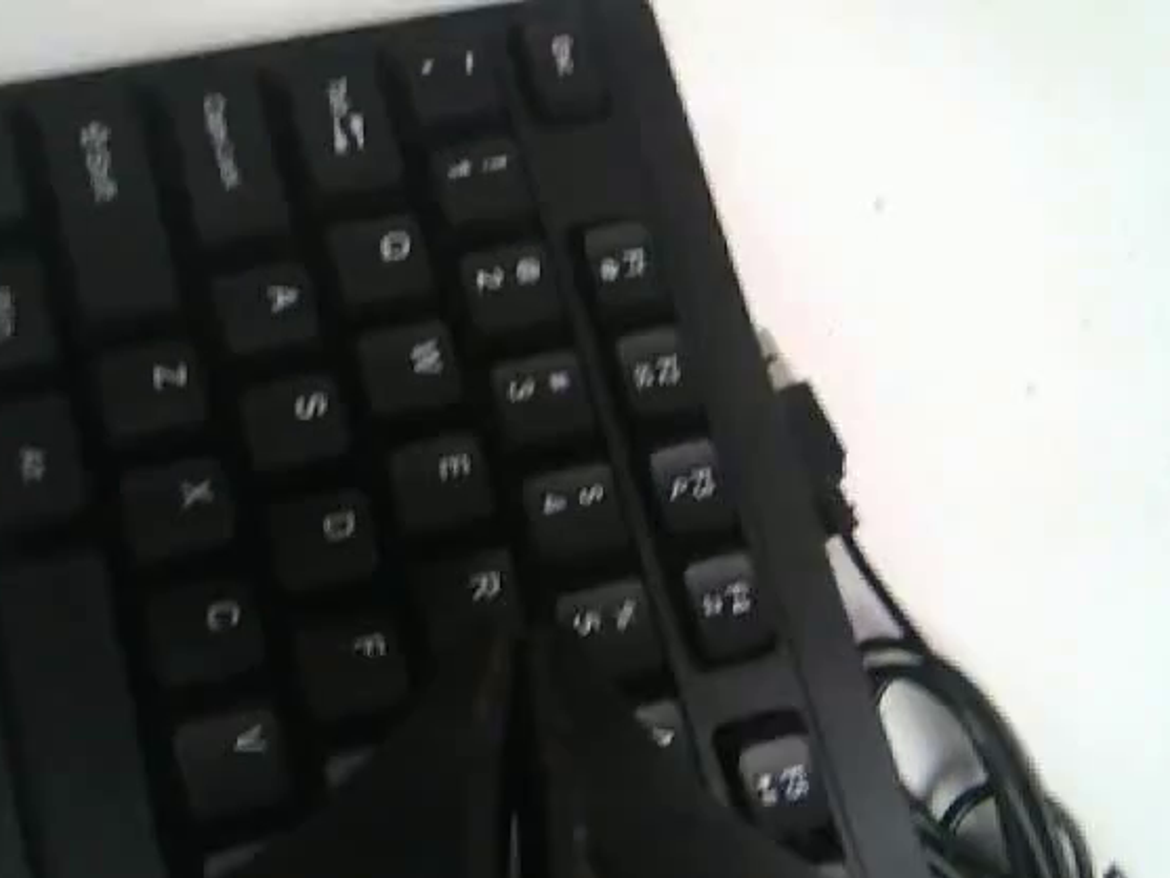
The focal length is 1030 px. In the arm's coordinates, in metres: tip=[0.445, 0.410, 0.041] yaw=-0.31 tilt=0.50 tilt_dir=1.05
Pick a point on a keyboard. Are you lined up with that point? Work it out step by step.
Keyboard: pixel (284, 368)
Where the gripper would land: (485, 721)
Offset right in the picture ~ -0.031 m
Offset up in the picture ~ 0.052 m
Picture right, in the arm's axes = (cos(yaw), sin(yaw)) = (cos(-0.31), sin(-0.31)) = (0.952, -0.305)
Picture up, in the arm's axes = (-sin(yaw), cos(yaw)) = (0.305, 0.952)
Move = offset right * picture right + offset up * picture up = -0.031 * (0.952, -0.305) + 0.052 * (0.305, 0.952) = (-0.014, 0.059) m
New position = tip + move = (0.445, 0.410) + (-0.014, 0.059) = (0.431, 0.469) m
Length of the move = sqrt((-0.014)**2 + 0.059**2) = 0.061 m
Lined up (within 0.02 m)? 0.061 >= 0.02, so no
